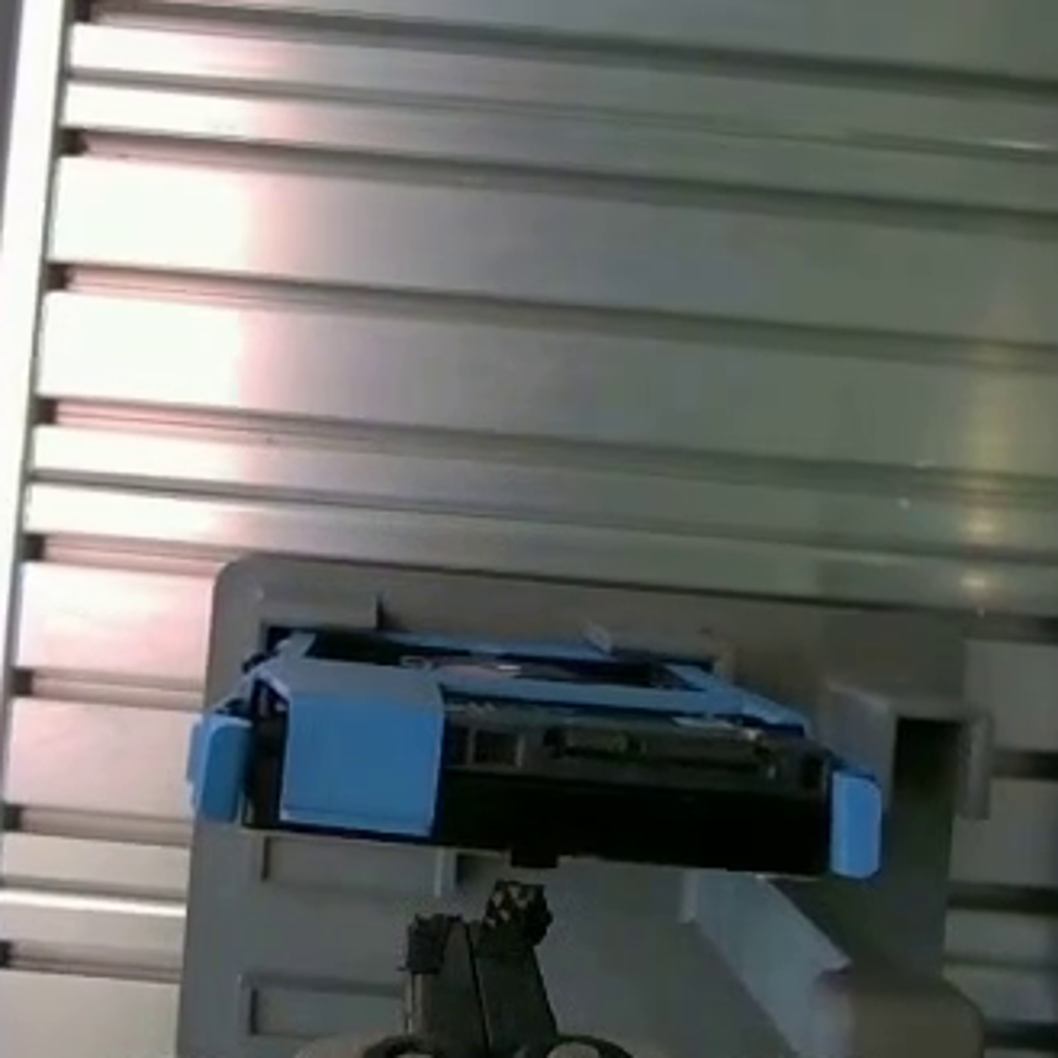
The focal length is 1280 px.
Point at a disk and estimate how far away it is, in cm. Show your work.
Pixel: (541, 770)
Endpoints: (197, 720), (879, 788)
Size in the image = √((879 − 197)² + (788 − 720)²) = 685 px
True size ≈ 11.2 cm
Distance from the camera = focal length × true size ÷ size in the image = 1280 × 11.2 ÷ 685 = 20.9 cm
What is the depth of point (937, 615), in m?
0.371
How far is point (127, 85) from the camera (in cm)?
37.4
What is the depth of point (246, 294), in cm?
37.3
